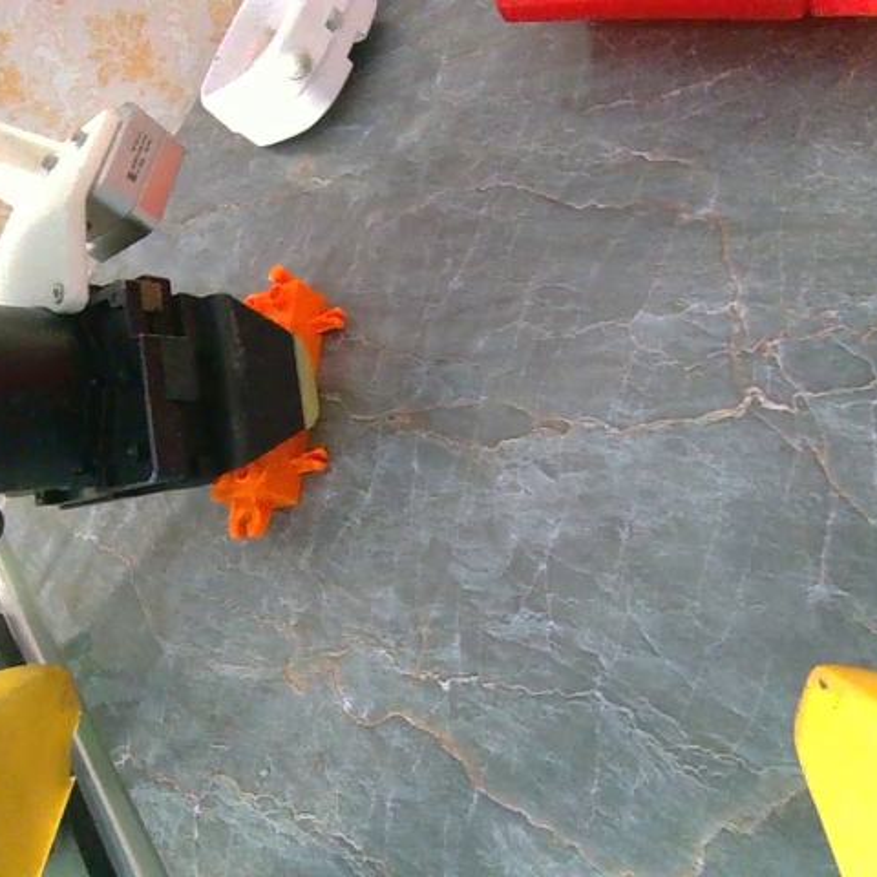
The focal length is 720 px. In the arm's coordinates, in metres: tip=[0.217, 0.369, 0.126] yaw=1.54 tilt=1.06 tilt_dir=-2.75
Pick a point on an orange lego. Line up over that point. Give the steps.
Orange lego: pixel (269, 485)
Spot straight below the gripper: (704, 742)
Offset right in the picture: about -0.143 m
Offset up in the picture: about 0.095 m
Picture right, in the arm's axes = (cos(yaw), sin(yaw)) = (cos(1.54), sin(1.54)) = (0.031, 1.000)
Picture up, in the arm's axes = (-sin(yaw), cos(yaw)) = (-1.000, 0.031)
Move = offset right * picture right + offset up * picture up = -0.143 * (0.031, 1.000) + 0.095 * (-1.000, 0.031) = (-0.099, -0.140) m
New position = tip + move = (0.217, 0.369) + (-0.099, -0.140) = (0.118, 0.229) m
Distance to move = sqrt((-0.099)^2 + (-0.140)^2) = 0.171 m
Lined up before moving (within 0.02 m)? 0.171 >= 0.02, so no
